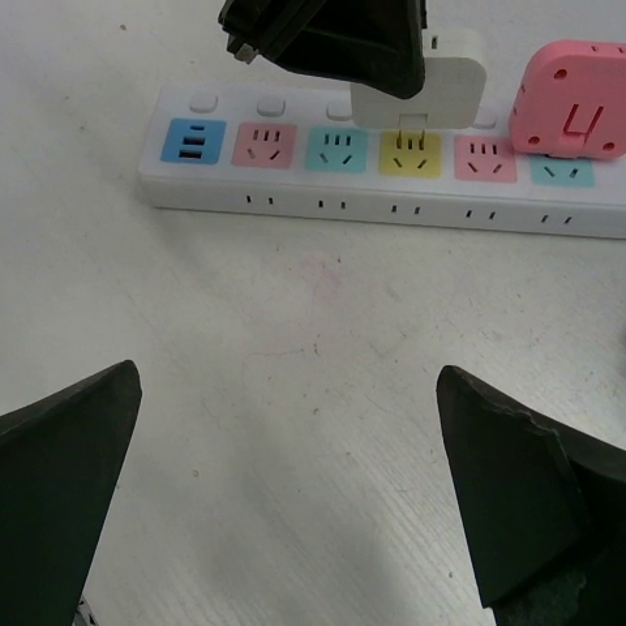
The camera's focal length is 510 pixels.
Prompt: When listing objects in order starting from the image's left edge, does the pink plug seen at (590, 97) come after or before the gripper?
Response: After

Prompt: If a pointer moved straight across the picture from right to left, would it pass the pink plug seen at (590, 97) before the power strip seen at (231, 149)?
Response: Yes

